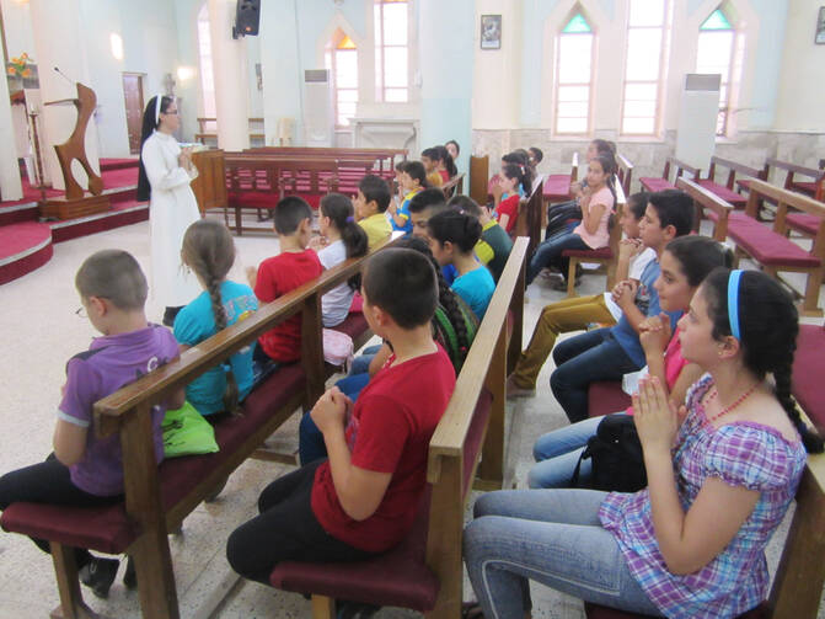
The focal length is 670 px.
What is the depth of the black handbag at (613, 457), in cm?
191.2
